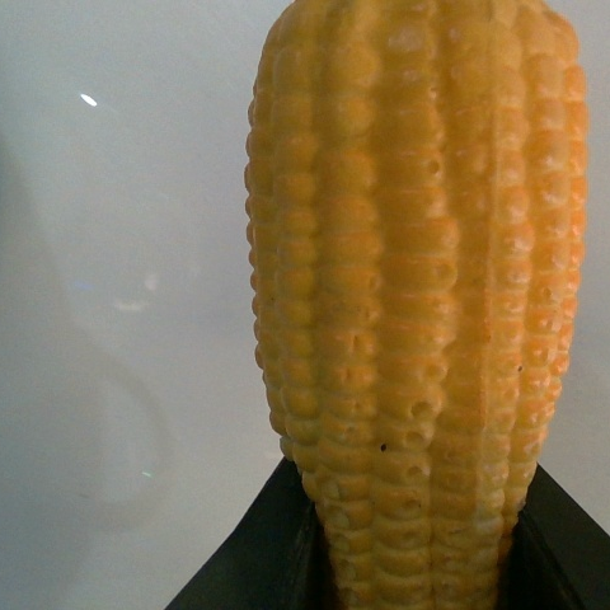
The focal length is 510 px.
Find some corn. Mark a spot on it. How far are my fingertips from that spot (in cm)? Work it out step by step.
Where the fingertips would meet: at (399, 424), depth ≈ 10.0 cm
Corn: at (417, 254), depth ≈ 6.0 cm
Forward = object depth - fingertip depth = 6.0 - 10.0 = -4.0 cm
Right of the fingertips ≈ -0.1 cm
Down from the fingertips ≈ -2.9 cm
Straight-line distance = sqrt(forward^2 + right^2 + down^2) = sqrt((-4.0)^2 + (-0.1)^2 + (-2.9)^2) = 4.9 cm
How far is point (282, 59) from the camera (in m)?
0.06
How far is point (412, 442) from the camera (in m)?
0.06
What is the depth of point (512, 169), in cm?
6.0
